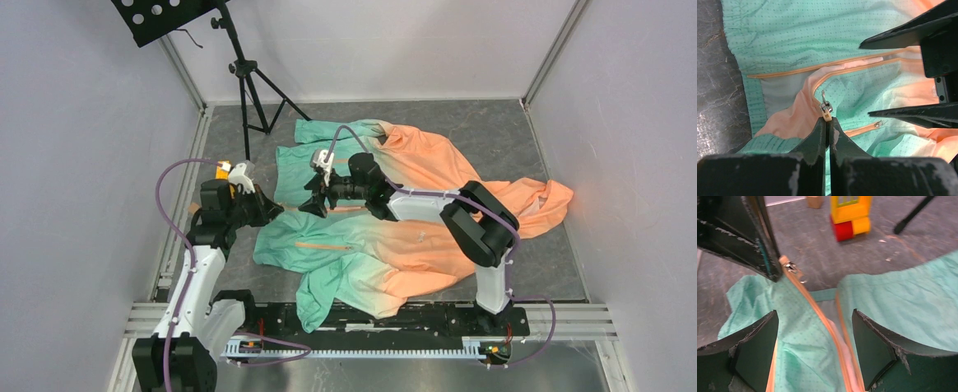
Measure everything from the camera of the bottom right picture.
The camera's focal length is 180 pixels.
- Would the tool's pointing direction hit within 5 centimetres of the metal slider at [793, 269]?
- Yes.
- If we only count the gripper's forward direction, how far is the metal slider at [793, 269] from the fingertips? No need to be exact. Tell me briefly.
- 4 centimetres forward.
